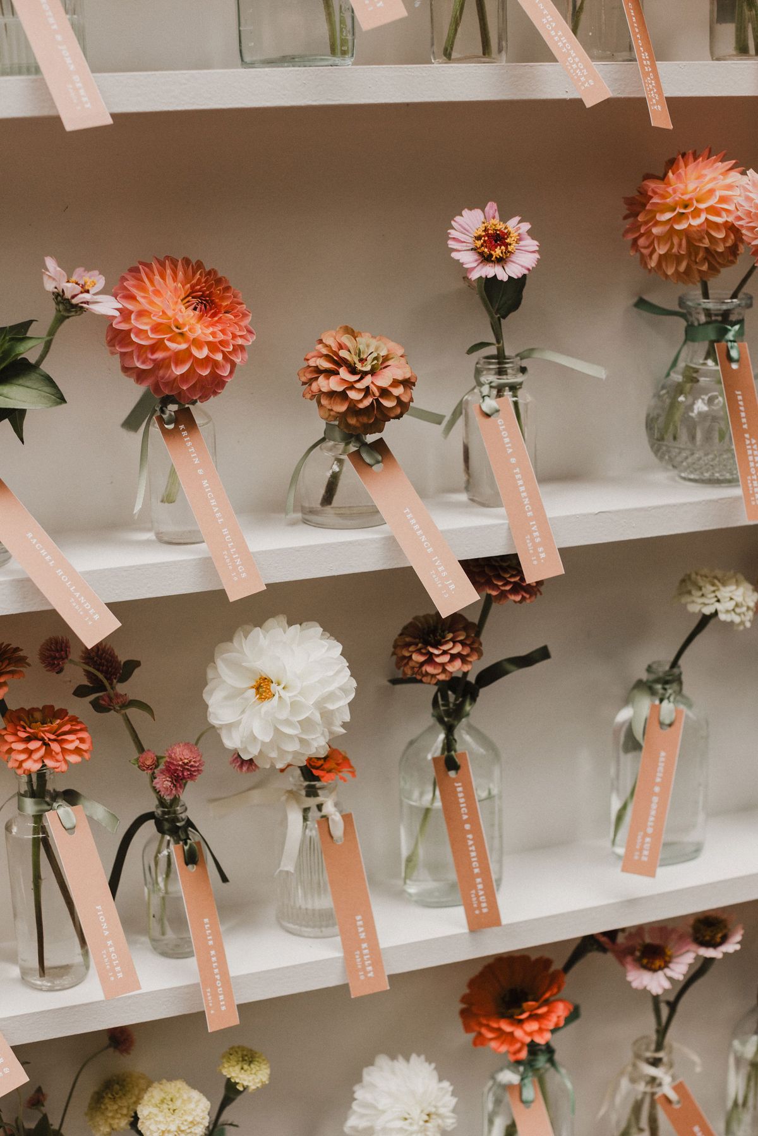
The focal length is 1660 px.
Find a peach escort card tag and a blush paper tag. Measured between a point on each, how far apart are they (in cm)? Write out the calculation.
Peach escort card tag: pixel (96, 904), depth ≈ 96.8 cm
Blush paper tag: pixel (210, 507), depth ≈ 95.6 cm
Difference across the image ≈ 24.1 cm
Depth difference = 96.8 - 95.6 = 1.2 cm
Straight-line distance = sqrt(difference across the image^2 + depth difference^2) = sqrt(24.1^2 + 1.2^2) = 24.1 cm
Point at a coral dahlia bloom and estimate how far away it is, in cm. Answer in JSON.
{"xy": [179, 329], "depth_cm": 92.9}
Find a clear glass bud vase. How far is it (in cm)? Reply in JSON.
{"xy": [683, 778], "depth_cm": 114.6}
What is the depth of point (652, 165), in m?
1.107
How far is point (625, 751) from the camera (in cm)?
114.5
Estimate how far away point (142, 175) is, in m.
1.009
